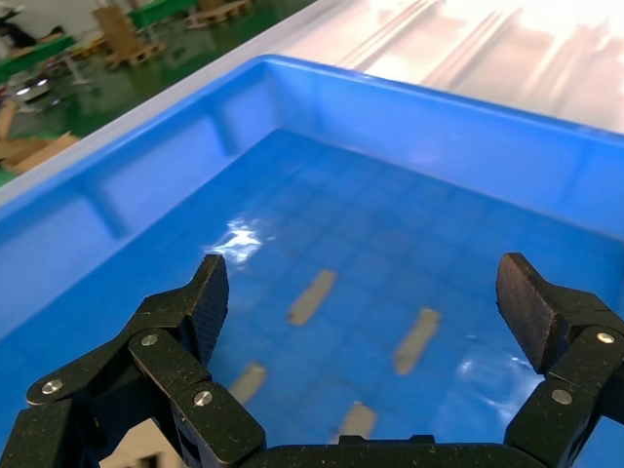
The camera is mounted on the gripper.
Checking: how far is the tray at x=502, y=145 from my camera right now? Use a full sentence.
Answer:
The estimated depth of the tray at x=502, y=145 from the camera is 289 millimetres.
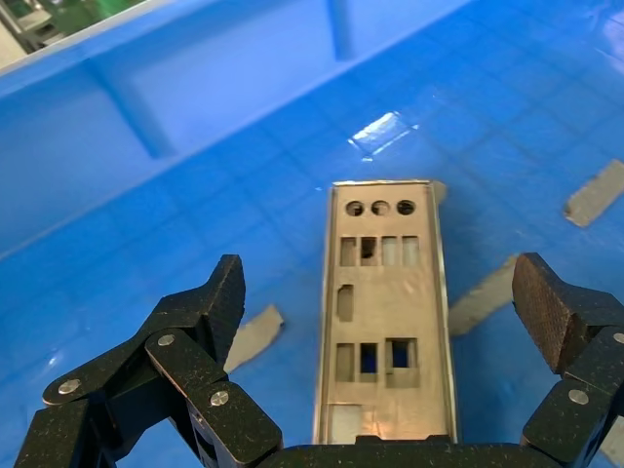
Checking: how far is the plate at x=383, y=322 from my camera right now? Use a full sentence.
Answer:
The estimated depth of the plate at x=383, y=322 from the camera is 152 millimetres.
